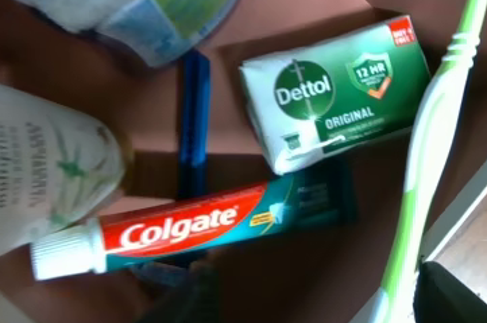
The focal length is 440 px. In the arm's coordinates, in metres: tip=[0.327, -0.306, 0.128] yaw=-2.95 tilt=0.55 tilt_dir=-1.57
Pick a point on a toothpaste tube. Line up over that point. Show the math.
Toothpaste tube: at (300, 202)
Going straight down, the gripper lands at: (280, 222)
Gap right in the image: about 0.009 m
Gap up in the image: about 0.008 m
Image right, in the arm's axes = (cos(yaw), sin(yaw)) = (cos(-2.95), sin(-2.95)) = (-0.982, -0.190)
Image up, in the arm's axes = (-sin(yaw), cos(yaw)) = (0.190, -0.982)
Move = gap right * image right + gap up * image up = 0.009 * (-0.982, -0.190) + 0.008 * (0.190, -0.982) = (-0.007, -0.010) m
Goal = tip + move = (0.327, -0.306) + (-0.007, -0.010) = (0.320, -0.316) m
Distance to move = sqrt((-0.007)^2 + (-0.010)^2) = 0.012 m
Lined up before moving (within 0.02 m)? 0.012 < 0.02, so yes
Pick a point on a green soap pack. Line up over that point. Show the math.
Green soap pack: at (333, 90)
Going straight down, the gripper lands at: (280, 222)
Gap right in the image: about 0.023 m
Gap up in the image: about 0.061 m
Image right, in the arm's axes = (cos(yaw), sin(yaw)) = (cos(-2.95), sin(-2.95)) = (-0.982, -0.190)
Image up, in the arm's axes = (-sin(yaw), cos(yaw)) = (0.190, -0.982)
Move = gap right * image right + gap up * image up = 0.023 * (-0.982, -0.190) + 0.061 * (0.190, -0.982) = (-0.011, -0.064) m
Goal = tip + move = (0.327, -0.306) + (-0.011, -0.064) = (0.316, -0.370) m
Distance to move = sqrt((-0.011)^2 + (-0.064)^2) = 0.065 m
Lined up before moving (within 0.02 m)? 0.065 >= 0.02, so no
